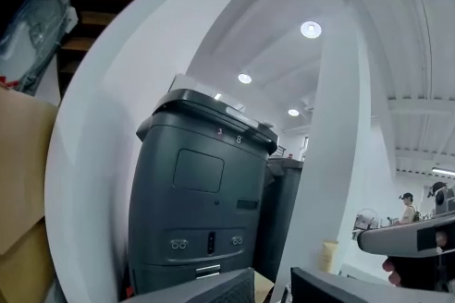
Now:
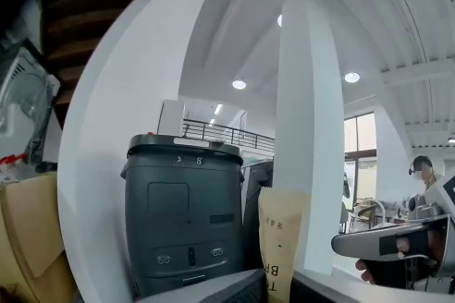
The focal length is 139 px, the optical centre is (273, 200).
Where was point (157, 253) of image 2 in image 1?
[172, 235]
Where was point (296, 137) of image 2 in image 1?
[336, 140]
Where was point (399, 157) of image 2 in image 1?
[383, 177]
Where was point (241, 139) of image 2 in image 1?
hidden
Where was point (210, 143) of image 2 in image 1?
[258, 124]
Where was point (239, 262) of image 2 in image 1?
[252, 255]
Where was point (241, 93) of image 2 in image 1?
[244, 87]
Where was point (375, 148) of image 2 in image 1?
hidden
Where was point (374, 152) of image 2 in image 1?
hidden
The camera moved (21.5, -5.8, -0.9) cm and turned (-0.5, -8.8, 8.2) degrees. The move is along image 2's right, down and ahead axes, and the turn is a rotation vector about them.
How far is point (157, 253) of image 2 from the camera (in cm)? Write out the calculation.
Match in image 1: (172, 235)
Lens distortion: too large to triangulate
Depth by eye ≈ 43.9 cm
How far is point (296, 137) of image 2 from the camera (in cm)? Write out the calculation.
Match in image 1: (336, 140)
Lens distortion: too large to triangulate
Depth by eye ≈ 49.4 cm
